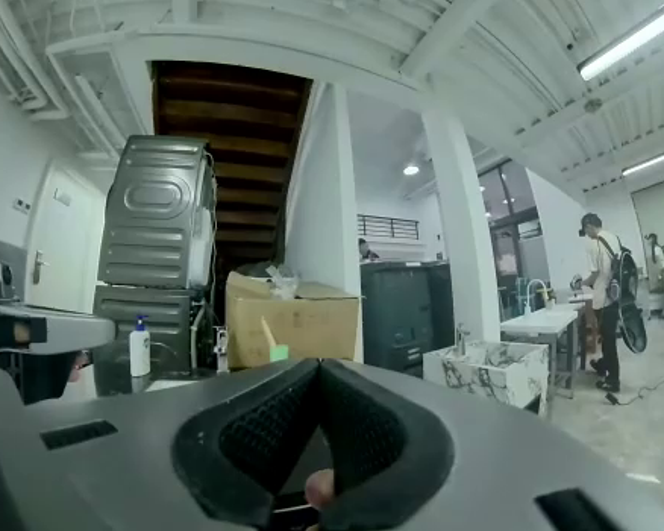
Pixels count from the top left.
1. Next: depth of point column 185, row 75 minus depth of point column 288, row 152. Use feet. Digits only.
-2.4
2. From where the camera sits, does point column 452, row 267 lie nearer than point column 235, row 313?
No.
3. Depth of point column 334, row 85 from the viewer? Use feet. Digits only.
4.7
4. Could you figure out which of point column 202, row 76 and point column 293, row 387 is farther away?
point column 202, row 76
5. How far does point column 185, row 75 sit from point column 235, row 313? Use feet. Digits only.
6.1
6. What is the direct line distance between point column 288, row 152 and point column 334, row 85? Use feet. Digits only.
2.4
